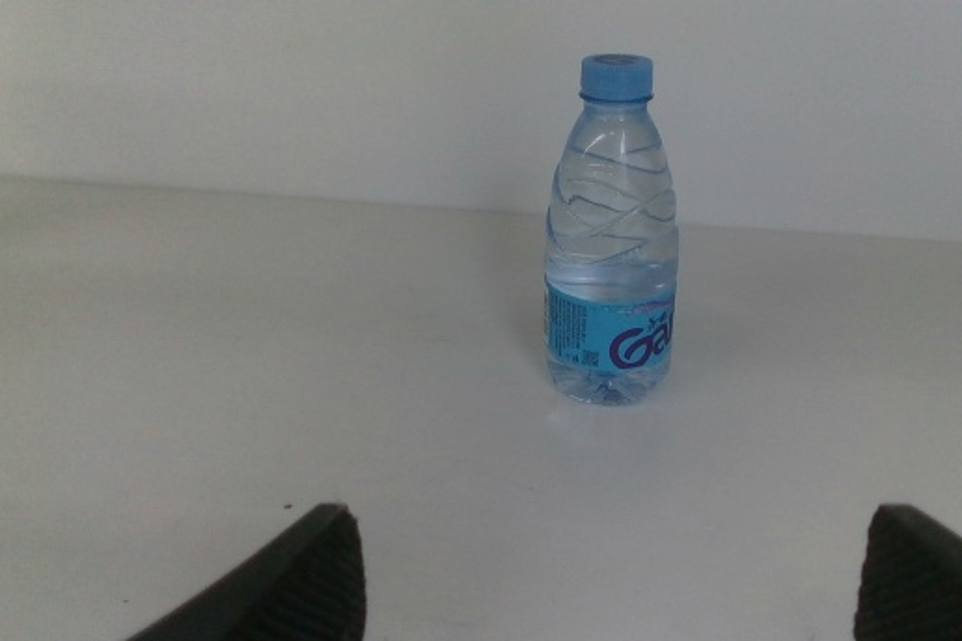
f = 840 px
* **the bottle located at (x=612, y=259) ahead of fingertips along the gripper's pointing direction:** 27.1 centimetres
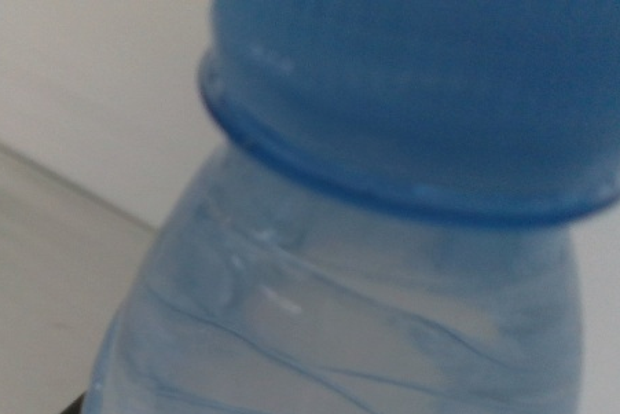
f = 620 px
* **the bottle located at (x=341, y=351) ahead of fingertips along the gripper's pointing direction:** 10.1 centimetres
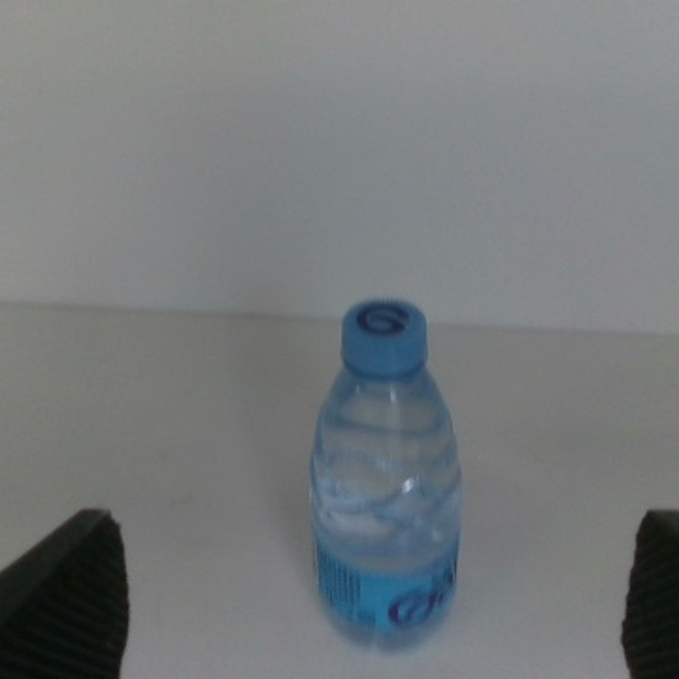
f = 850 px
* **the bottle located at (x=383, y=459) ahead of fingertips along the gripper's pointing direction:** 18.6 centimetres
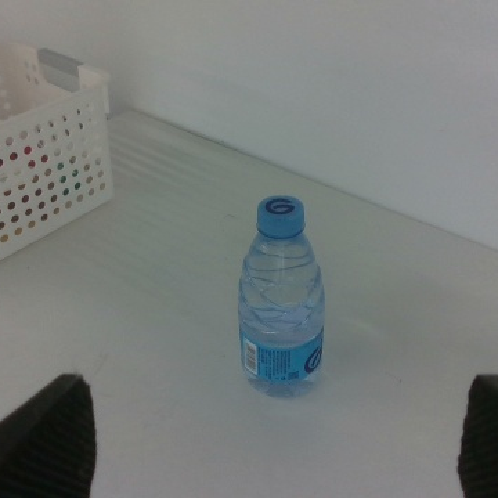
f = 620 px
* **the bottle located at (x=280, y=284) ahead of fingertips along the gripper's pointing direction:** 29.6 centimetres
